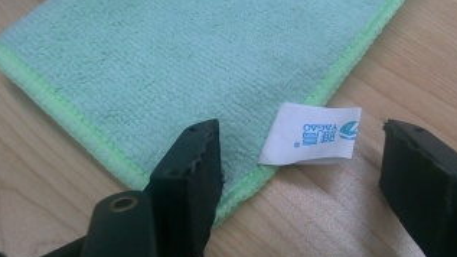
Quick check: width of the little white care tag in cm? Just the number.
2.6
Distance, the towel seen at (186, 38) to the little white care tag seen at (312, 133) in cm? Just the number.
6.4
For this image, determine the depth of the little white care tag. (in cm) Just the number.
9.4
